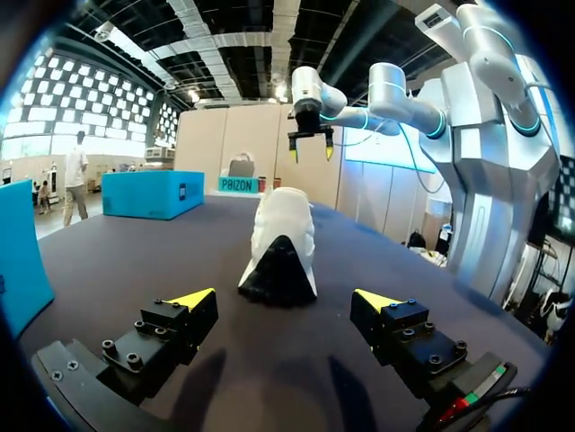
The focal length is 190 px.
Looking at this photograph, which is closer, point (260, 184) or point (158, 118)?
point (260, 184)

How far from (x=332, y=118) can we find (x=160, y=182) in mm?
640

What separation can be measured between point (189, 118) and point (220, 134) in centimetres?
65.9

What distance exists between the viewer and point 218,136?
2348mm

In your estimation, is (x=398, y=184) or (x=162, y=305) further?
(x=398, y=184)

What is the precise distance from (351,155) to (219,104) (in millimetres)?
6232

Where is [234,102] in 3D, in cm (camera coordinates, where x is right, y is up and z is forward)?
(-191.9, 436.1, 585.1)

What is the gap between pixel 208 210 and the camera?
2.155ft

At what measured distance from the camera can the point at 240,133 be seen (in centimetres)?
231.7

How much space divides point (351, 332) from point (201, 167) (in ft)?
9.092

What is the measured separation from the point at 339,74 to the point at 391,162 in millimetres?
4103

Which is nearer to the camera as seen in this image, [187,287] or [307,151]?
[187,287]

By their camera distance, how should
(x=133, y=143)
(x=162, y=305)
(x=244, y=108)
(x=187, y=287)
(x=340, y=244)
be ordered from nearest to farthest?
(x=162, y=305) → (x=187, y=287) → (x=340, y=244) → (x=244, y=108) → (x=133, y=143)

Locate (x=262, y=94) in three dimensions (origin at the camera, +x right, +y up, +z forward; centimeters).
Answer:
(-81.2, 440.4, 554.4)

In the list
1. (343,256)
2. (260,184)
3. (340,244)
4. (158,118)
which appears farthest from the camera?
(158,118)

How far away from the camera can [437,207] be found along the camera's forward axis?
7.292 feet

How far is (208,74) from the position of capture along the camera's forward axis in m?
4.406

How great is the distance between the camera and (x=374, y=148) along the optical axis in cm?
179.7

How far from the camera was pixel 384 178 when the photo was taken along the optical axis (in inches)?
91.34

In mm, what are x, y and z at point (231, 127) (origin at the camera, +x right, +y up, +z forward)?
(-750, 1274, 2308)

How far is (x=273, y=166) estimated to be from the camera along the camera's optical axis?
93.41 inches

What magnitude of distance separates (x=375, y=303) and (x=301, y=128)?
21.12 inches

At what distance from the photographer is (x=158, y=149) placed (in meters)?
3.365
